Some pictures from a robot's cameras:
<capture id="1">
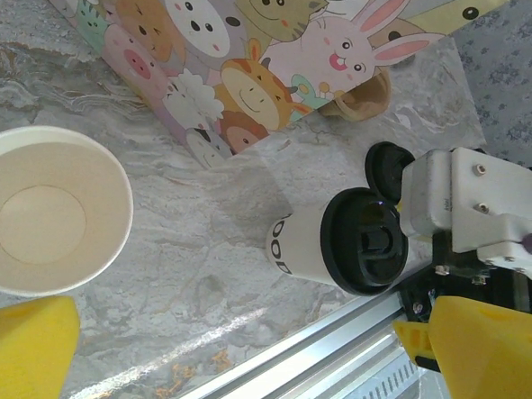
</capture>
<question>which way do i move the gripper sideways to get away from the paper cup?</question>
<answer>right</answer>
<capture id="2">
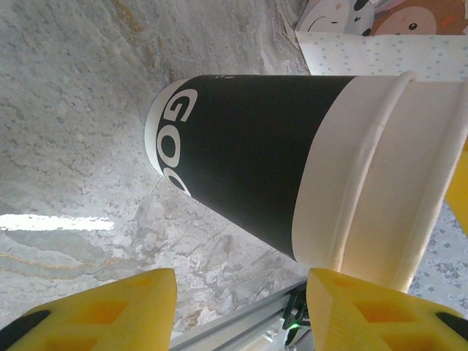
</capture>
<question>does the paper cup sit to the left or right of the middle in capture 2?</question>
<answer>right</answer>
